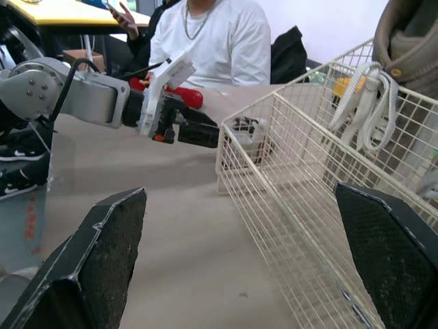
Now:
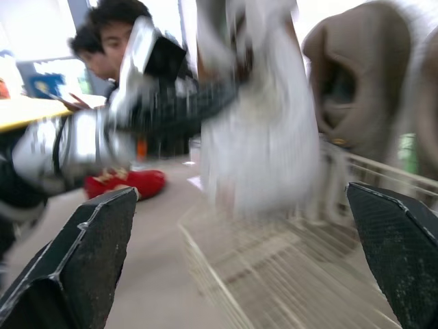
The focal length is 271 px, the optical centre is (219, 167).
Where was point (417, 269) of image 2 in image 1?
on the gripper
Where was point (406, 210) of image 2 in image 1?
on the gripper
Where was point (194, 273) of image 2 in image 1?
[223, 179]
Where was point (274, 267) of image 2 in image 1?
[295, 191]
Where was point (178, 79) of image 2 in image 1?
out of view
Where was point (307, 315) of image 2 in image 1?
[317, 231]
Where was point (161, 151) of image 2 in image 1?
moved
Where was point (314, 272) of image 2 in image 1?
[331, 203]
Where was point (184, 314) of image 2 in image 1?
[211, 206]
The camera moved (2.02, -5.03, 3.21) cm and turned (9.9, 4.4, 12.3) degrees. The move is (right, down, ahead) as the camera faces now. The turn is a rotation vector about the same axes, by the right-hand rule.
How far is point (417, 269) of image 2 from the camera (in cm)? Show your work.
Same point in image 1: it moves with the camera, so can't triangulate
Depth ≈ 6.4 cm
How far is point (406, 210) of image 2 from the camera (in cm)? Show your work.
Same point in image 1: it moves with the camera, so can't triangulate
Depth ≈ 7.0 cm
